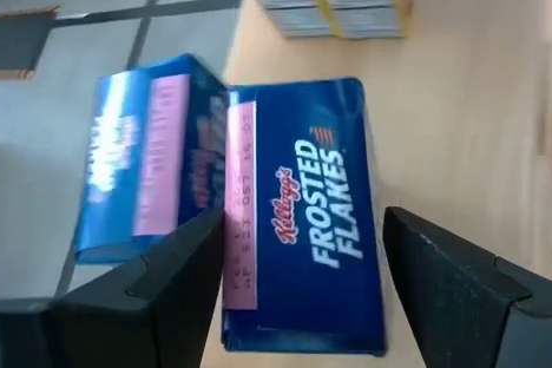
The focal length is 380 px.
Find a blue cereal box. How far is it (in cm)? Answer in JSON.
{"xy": [302, 295], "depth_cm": 9.1}
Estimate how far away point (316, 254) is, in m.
0.093
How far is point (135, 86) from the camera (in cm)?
13.2
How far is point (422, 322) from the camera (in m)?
0.084
